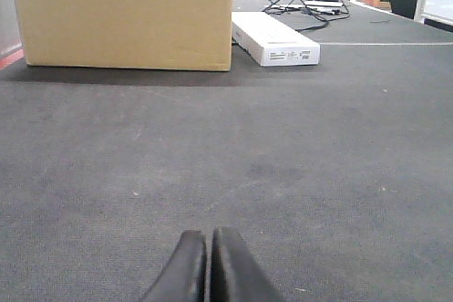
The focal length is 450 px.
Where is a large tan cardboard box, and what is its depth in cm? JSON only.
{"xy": [122, 10], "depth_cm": 82.6}
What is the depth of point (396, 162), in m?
0.57
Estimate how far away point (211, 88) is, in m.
0.79
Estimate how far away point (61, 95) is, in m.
0.76
